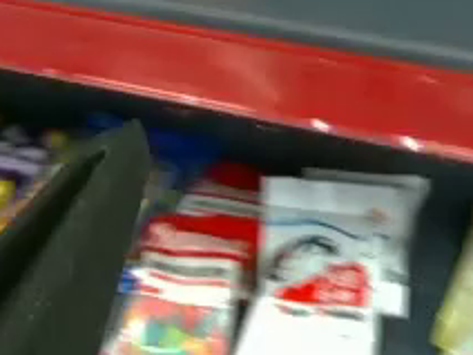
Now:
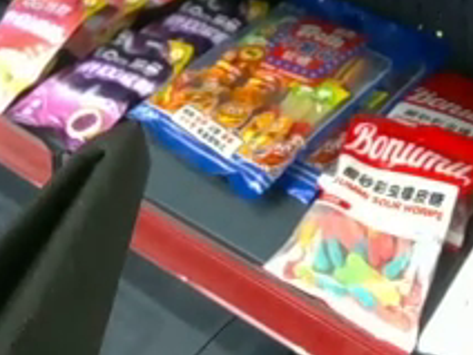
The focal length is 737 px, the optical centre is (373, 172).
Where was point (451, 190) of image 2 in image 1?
[230, 263]
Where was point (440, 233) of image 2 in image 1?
[228, 296]
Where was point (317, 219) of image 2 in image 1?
[138, 306]
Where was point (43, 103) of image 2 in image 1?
out of view
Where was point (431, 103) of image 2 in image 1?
[215, 192]
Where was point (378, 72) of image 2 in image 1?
[167, 176]
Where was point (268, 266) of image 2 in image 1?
[107, 351]
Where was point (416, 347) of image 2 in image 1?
out of view
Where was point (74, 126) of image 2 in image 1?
out of view
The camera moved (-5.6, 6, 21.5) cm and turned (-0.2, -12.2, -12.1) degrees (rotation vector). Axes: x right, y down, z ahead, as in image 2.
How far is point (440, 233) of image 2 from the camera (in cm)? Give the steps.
Same point in image 1: (228, 296)
Lens distortion: small
Without the rotation = (228, 296) rotated by (0.2, 12.2, 12.1) degrees = (364, 275)
Shift in x = 364 − 440 = -76 px
Pixels from centre = 364 − 373 = -9 px
Depth = (focal length × move right − pixels from centre × move ahead) / shift = (737 × (-5.6) − (-9) × 21.5) / (-76) = (-4127.2 − (-193.5)) / (-76) = -3933.7 / (-76) = 51.8 cm
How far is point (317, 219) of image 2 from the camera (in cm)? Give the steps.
Same point in image 1: (138, 306)
Lens distortion: small
Without the rotation = (138, 306) rotated by (0.2, 12.2, 12.1) degrees = (280, 263)
Shift in y = 263 − 219 = 44 px
Pixels from centre = 263 − 172 = 91 px
Depth = (focal length × move down − pixels from centre × move ahead) / shift = (737 × 6 − 91 × 21.5) / 44 = (4422 − 1956.5) / 44 = 2465.5 / 44 = 56.0 cm
